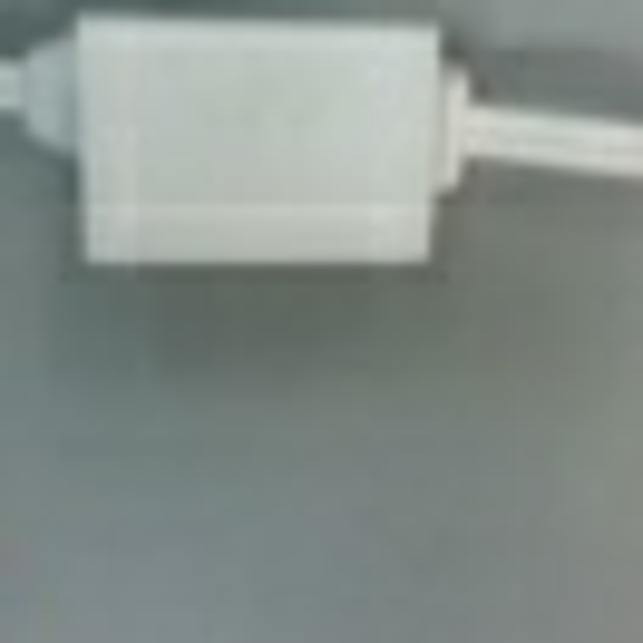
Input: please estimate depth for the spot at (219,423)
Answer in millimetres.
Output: Approximately 227 mm
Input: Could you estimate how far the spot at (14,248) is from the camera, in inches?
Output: Approximately 8.7 in
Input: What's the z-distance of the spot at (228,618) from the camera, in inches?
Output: Approximately 9.5 in
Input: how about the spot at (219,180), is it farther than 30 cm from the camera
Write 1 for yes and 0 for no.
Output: 0
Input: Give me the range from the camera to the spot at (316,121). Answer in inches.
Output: Approximately 7.1 in
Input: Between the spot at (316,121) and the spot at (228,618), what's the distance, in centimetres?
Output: Approximately 9.5 cm
